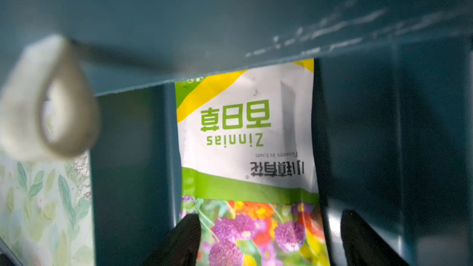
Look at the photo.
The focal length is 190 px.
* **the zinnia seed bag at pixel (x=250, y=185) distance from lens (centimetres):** 13
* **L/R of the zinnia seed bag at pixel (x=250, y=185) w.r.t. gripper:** left
